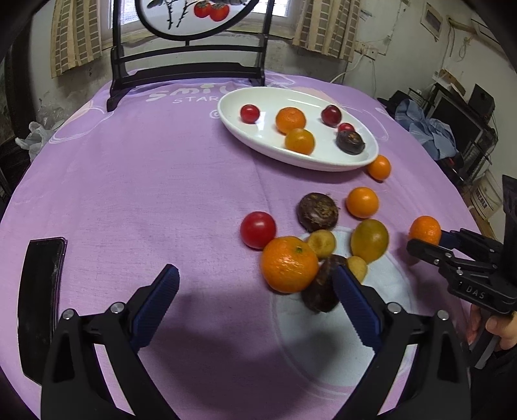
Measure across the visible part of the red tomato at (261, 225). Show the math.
Real size ≈ 2.9 cm
Edge pixels: (244, 242), (271, 216)
Size in the image = √((271 − 244)² + (242 − 216)²) = 37 px
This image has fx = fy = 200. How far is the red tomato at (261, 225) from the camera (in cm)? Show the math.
Depth = focal length × real size / size in the image = 200 × 2.9 / 37 = 15.7 cm
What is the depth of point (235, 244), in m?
0.163
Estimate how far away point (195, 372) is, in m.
0.098
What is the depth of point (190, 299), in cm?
13.0
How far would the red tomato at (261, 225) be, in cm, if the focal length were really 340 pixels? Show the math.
Depth = focal length × real size / size in the image = 340 × 2.9 / 37 = 26.6 cm
